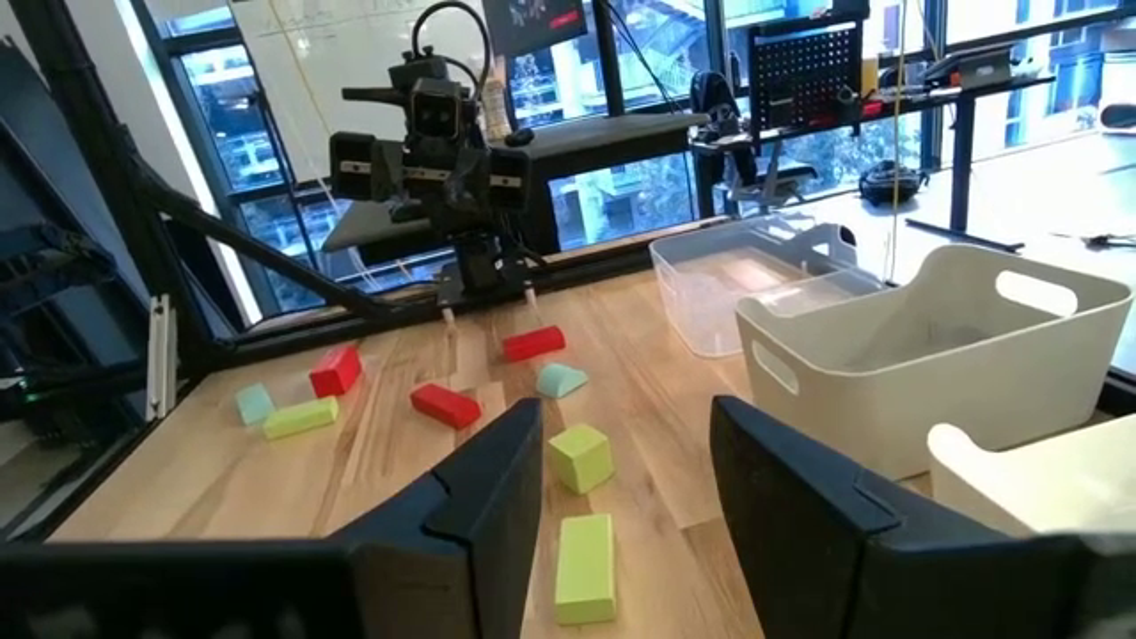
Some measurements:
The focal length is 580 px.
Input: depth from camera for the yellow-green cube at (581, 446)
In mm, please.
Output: It's 376 millimeters away.
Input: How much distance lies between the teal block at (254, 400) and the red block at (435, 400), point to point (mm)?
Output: Estimated: 228 millimeters.
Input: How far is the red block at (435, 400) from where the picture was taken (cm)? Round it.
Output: Around 51 centimeters.
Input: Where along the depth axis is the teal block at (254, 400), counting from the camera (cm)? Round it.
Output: It's roughly 59 centimeters from the lens.
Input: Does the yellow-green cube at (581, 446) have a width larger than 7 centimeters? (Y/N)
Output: N
